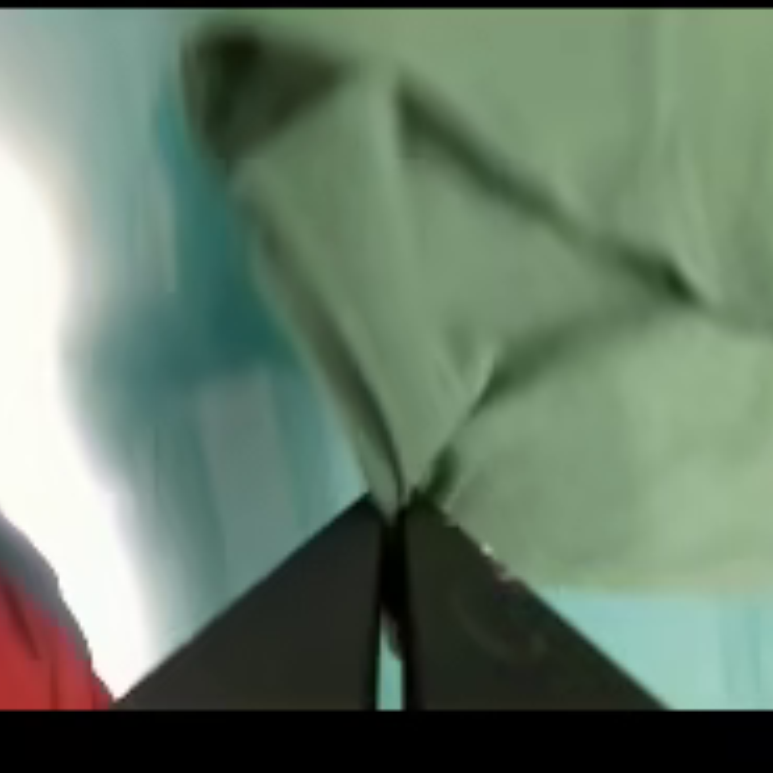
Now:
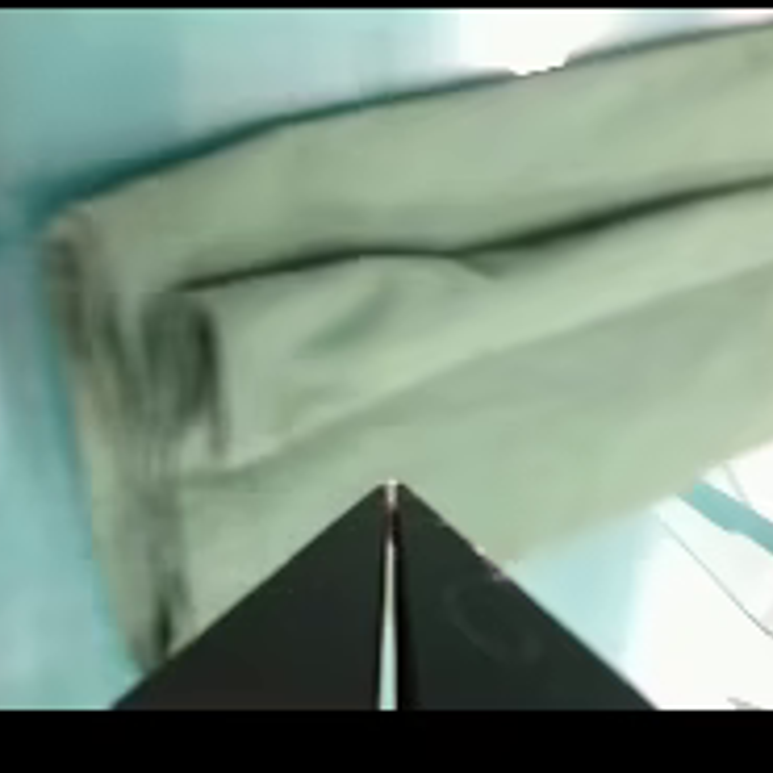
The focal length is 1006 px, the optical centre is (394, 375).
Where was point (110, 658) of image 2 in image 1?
hidden
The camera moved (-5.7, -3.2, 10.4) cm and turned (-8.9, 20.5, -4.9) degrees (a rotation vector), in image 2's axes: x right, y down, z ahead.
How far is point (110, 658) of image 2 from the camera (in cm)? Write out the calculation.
Match in image 1: hidden, so can't triangulate
Depth ≈ 30.4 cm
